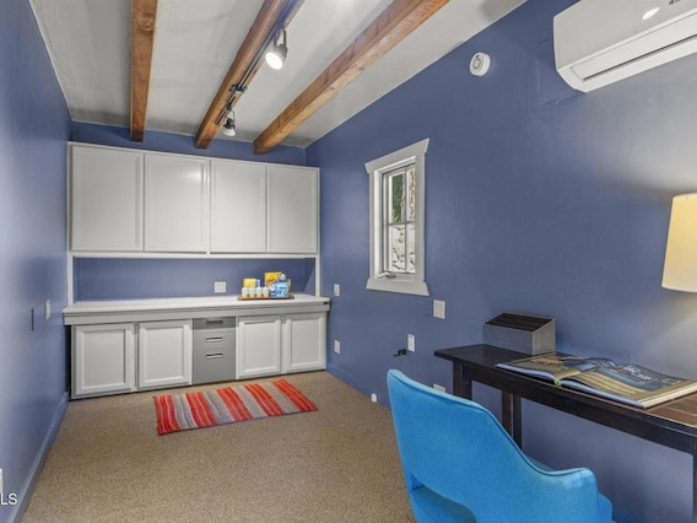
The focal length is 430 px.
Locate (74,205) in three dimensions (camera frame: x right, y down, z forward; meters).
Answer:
(-2.46, -0.50, 3.93)

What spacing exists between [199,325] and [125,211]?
4.20ft

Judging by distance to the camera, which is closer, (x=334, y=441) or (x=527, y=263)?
(x=527, y=263)

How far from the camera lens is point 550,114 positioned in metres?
2.13

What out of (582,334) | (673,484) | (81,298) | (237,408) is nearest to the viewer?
(673,484)

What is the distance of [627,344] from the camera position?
1.79m

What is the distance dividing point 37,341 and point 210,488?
1313 mm

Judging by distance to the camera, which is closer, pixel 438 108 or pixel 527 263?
pixel 527 263

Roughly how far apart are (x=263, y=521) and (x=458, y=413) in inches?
57.6

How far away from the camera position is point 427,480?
1263 mm

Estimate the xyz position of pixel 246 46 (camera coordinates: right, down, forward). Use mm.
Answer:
(-623, -1313, 2646)

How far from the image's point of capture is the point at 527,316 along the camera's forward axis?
2.21m

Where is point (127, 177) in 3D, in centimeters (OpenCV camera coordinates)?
(-209, -79, 412)

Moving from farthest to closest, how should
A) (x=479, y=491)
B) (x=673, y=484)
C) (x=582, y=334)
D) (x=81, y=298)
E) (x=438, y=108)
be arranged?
(x=81, y=298)
(x=438, y=108)
(x=582, y=334)
(x=673, y=484)
(x=479, y=491)

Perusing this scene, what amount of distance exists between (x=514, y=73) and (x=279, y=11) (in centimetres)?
128

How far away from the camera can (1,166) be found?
1823 millimetres

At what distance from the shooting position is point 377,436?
300cm

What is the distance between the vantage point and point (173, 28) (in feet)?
8.46

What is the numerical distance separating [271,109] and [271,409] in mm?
2622

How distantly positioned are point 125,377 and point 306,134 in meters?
3.00

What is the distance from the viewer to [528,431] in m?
2.24

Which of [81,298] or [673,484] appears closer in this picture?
[673,484]

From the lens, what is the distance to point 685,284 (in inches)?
50.4
